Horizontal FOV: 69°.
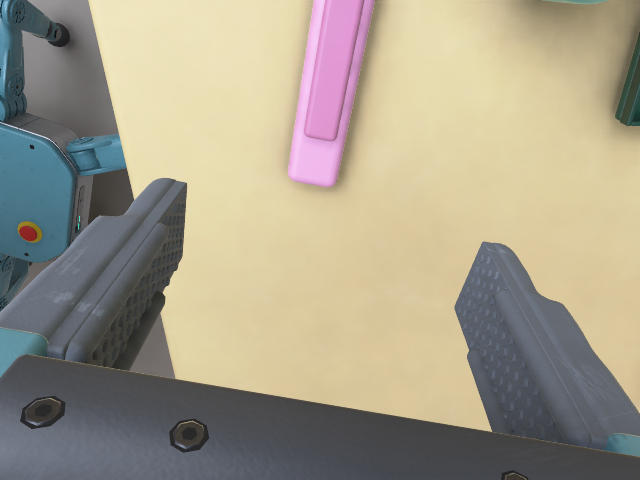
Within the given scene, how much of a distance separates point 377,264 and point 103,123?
3.110 ft

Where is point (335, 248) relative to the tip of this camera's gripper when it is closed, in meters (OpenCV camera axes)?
(0.009, 0.004, 0.205)

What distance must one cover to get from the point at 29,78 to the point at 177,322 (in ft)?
3.06

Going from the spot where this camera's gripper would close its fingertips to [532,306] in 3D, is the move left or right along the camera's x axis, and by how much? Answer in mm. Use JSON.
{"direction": "right", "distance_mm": 52}

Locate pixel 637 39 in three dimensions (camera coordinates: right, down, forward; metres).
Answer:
(0.187, -0.118, 0.273)

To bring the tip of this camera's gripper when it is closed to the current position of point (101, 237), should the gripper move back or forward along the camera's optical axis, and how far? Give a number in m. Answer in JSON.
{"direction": "back", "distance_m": 0.046}

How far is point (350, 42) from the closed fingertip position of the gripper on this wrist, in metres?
0.17

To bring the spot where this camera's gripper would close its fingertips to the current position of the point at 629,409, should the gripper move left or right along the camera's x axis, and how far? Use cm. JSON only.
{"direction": "right", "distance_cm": 5.9}

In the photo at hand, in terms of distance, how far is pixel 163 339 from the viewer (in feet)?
4.59

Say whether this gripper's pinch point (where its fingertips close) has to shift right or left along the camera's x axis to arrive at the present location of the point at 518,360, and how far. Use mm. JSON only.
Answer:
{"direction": "right", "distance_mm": 46}

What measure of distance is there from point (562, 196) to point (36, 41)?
3.611ft

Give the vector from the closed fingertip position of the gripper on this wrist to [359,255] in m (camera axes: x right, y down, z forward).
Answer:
(0.028, 0.009, 0.208)

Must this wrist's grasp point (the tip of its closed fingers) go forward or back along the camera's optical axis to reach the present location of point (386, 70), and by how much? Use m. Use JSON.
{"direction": "forward", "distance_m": 0.141}

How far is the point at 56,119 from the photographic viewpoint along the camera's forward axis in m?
1.08

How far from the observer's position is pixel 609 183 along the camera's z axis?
32.6 centimetres

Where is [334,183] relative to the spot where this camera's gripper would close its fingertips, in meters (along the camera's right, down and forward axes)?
(0.007, -0.042, 0.168)

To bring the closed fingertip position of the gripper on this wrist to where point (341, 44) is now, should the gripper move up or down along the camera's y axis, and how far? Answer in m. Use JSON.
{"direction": "up", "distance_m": 0.116}

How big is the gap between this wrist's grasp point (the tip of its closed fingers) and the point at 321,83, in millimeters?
160

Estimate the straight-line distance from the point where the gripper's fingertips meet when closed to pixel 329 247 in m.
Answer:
0.20

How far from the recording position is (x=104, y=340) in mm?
97
